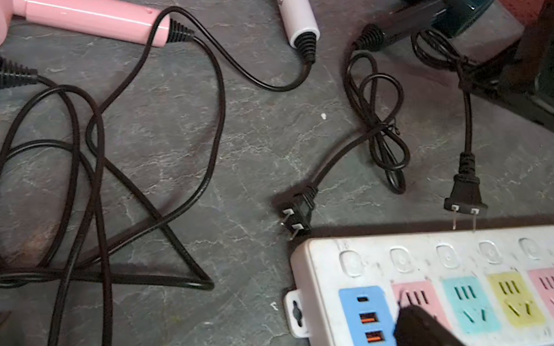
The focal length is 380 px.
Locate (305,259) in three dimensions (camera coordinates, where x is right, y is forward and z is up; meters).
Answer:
(0.016, 0.276, -0.052)

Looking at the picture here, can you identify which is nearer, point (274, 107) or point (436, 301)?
point (436, 301)

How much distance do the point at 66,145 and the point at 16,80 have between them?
0.204ft

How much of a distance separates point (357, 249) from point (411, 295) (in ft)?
0.141

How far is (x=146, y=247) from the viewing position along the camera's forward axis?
0.261m

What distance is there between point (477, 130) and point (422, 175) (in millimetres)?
119

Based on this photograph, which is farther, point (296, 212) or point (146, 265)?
point (296, 212)

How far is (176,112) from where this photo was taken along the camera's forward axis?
1.055 ft

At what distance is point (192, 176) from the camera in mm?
300

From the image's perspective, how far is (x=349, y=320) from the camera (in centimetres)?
26.5

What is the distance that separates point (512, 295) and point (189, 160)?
25.4cm

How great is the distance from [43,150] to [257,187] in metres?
0.168

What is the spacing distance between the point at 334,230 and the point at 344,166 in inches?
2.48

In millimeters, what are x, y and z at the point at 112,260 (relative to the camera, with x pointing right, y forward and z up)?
(-109, 249, -54)

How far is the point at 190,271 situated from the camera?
26.6 cm

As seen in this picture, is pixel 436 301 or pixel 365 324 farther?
pixel 436 301

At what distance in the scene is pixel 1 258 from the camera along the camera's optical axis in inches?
8.43

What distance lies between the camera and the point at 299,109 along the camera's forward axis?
0.382 metres

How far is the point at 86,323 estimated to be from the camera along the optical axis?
22.7 cm

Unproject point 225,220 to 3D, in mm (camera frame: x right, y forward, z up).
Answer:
(-41, 294, -32)

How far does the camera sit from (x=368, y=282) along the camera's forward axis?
28.4 centimetres

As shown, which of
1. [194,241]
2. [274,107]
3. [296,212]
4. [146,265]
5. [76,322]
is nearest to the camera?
[76,322]

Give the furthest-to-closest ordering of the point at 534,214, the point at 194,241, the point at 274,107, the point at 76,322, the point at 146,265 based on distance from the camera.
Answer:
1. the point at 534,214
2. the point at 274,107
3. the point at 194,241
4. the point at 146,265
5. the point at 76,322
